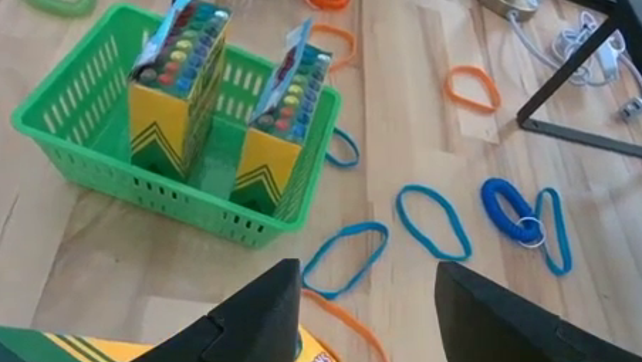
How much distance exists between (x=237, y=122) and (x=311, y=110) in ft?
0.36

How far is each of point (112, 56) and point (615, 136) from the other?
49.1 centimetres

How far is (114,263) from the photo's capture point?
259 mm

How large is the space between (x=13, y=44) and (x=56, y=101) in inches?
4.21

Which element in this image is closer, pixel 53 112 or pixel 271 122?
pixel 271 122

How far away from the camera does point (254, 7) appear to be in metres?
0.42

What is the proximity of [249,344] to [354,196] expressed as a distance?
0.27m

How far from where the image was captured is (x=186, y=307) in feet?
0.84

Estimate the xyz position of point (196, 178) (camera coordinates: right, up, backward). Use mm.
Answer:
(-81, 2, -303)

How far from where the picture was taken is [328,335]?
0.894ft

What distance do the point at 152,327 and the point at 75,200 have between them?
0.09 meters

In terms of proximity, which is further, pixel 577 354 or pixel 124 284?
pixel 124 284

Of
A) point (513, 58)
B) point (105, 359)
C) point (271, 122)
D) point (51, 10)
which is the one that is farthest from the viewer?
point (513, 58)

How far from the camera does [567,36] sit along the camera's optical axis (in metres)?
0.55

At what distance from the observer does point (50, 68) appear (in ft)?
1.04

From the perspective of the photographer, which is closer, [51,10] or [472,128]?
[51,10]

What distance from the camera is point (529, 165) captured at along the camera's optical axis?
416 mm

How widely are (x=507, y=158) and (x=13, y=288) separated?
1.244 feet

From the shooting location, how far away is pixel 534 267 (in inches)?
13.85

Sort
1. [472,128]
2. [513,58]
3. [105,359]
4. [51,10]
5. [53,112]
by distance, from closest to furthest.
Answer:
[105,359]
[53,112]
[51,10]
[472,128]
[513,58]

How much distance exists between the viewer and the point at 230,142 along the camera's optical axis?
326 mm

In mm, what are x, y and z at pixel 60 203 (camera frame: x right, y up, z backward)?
(-151, -13, -268)

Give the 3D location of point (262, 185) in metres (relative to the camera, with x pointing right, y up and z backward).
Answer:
(-0.031, -0.002, -0.245)
